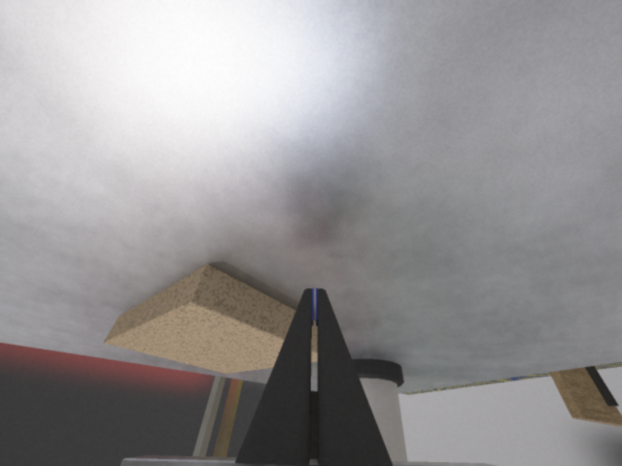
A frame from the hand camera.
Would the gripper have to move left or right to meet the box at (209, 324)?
left
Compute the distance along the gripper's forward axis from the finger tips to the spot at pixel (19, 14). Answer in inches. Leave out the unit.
1.2
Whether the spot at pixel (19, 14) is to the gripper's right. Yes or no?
No.
